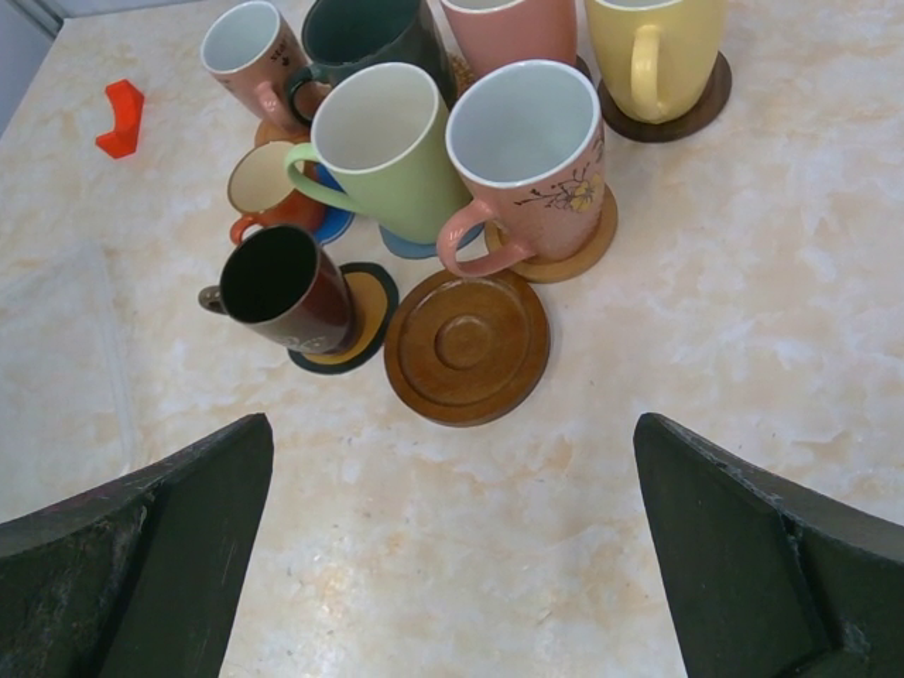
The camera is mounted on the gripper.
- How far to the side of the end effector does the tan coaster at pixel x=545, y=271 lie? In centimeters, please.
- Taken left-right from the claw, the tan coaster at pixel x=545, y=271 is located 5.4 cm right.
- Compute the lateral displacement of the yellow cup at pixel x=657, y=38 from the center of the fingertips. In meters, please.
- The lateral move that lines the hand up with the yellow cup at pixel x=657, y=38 is 0.105 m right.
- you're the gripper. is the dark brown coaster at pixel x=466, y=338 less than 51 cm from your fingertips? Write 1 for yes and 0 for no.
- 1
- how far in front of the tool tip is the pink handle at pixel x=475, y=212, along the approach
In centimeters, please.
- The gripper's remaining advance to be level with the pink handle at pixel x=475, y=212 is 18.5 cm.
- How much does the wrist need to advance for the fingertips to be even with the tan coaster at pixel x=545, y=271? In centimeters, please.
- The forward offset of the tan coaster at pixel x=545, y=271 from the gripper's fingertips along the approach axis is 21.0 cm.
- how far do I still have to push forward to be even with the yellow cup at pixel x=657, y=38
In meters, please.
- Measured along the approach axis, the fingertips are short of the yellow cup at pixel x=657, y=38 by 0.253 m.
